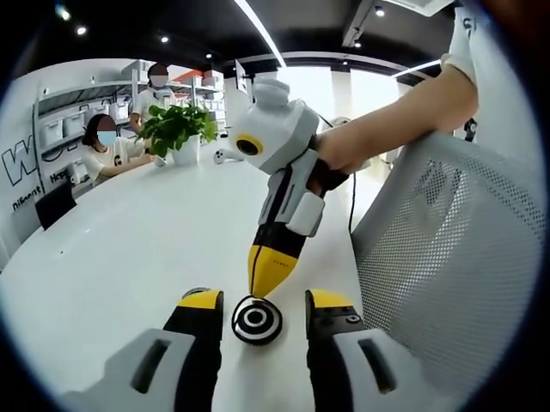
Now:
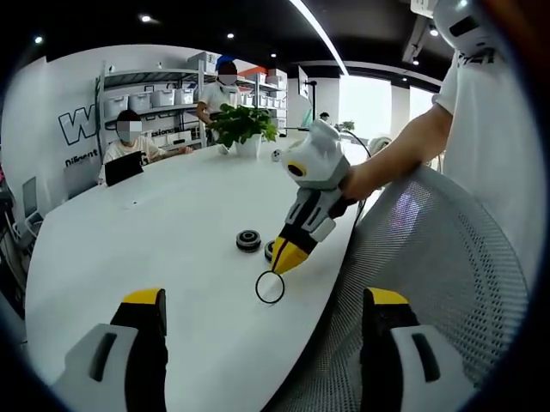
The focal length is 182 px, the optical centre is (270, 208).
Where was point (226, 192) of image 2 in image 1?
[161, 217]
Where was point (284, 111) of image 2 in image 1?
[223, 112]
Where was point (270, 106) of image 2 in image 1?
[208, 108]
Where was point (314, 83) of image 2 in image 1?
[252, 76]
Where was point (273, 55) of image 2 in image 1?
[209, 55]
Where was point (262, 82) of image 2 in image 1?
[198, 85]
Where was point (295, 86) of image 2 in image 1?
[232, 83]
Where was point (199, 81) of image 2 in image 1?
[133, 91]
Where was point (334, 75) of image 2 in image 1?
[272, 69]
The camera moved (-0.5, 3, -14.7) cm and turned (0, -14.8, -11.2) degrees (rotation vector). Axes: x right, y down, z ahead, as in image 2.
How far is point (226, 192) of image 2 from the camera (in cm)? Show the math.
Match in image 1: (161, 217)
Lens distortion: too large to triangulate
Depth ≈ 52.6 cm
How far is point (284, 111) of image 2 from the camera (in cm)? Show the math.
Match in image 1: (223, 112)
Lens distortion: too large to triangulate
Depth ≈ 451.2 cm
